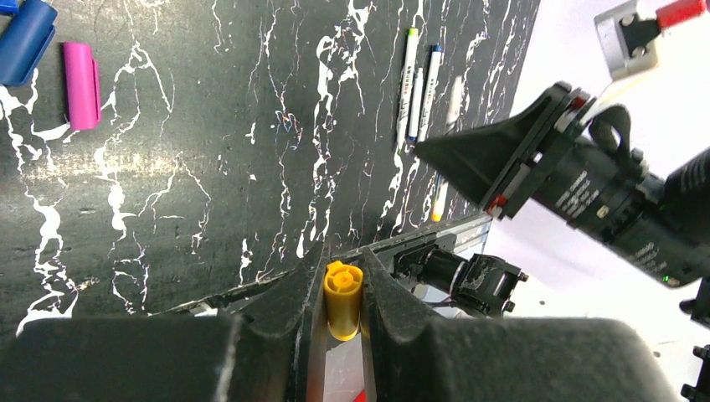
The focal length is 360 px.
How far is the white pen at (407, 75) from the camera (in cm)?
38.9
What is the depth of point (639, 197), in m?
0.226
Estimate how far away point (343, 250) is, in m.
0.415
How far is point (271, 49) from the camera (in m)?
0.264
